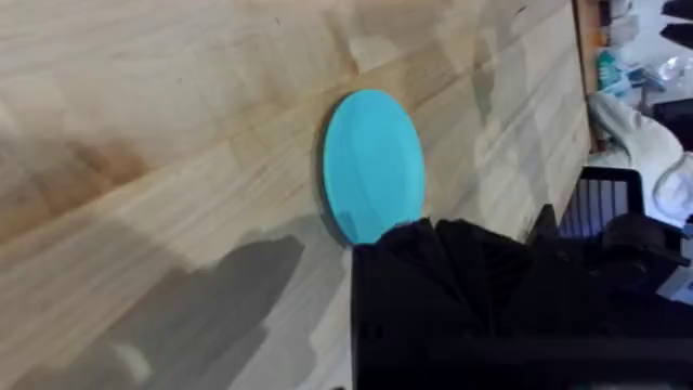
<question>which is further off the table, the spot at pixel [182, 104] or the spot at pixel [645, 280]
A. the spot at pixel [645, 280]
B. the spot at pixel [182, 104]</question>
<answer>A</answer>
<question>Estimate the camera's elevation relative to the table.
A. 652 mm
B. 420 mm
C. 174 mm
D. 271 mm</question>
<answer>C</answer>
